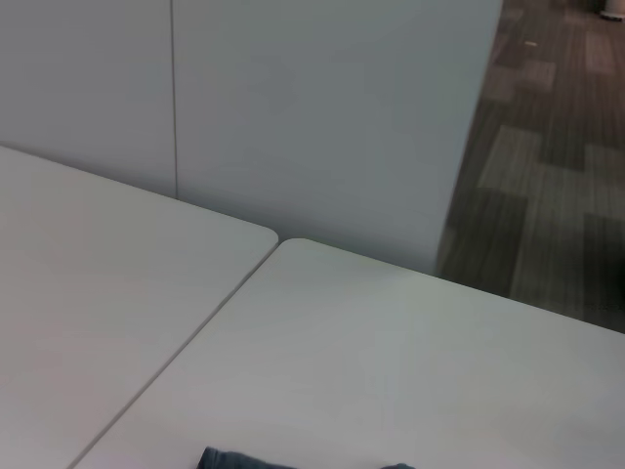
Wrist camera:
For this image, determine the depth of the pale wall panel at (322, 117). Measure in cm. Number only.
75.0
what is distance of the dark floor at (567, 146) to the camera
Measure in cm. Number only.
311.2
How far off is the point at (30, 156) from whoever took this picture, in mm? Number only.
952
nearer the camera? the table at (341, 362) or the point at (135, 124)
table at (341, 362)
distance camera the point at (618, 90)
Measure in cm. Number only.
403.9
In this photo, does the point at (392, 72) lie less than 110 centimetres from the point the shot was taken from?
Yes
